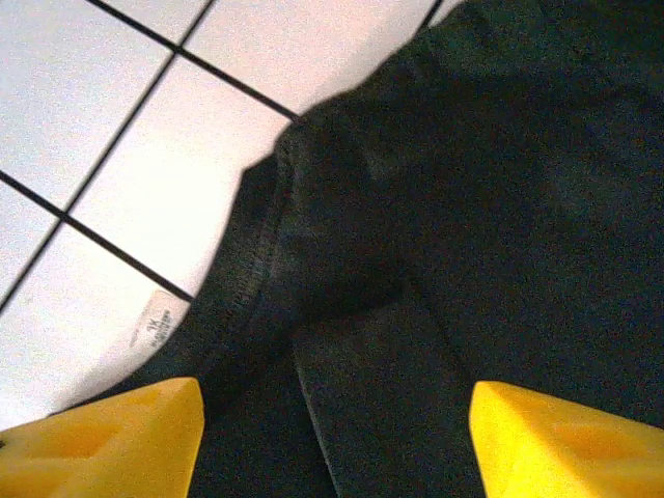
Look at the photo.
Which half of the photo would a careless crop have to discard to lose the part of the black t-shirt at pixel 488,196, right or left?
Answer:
right
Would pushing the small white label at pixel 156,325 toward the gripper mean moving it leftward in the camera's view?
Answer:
no
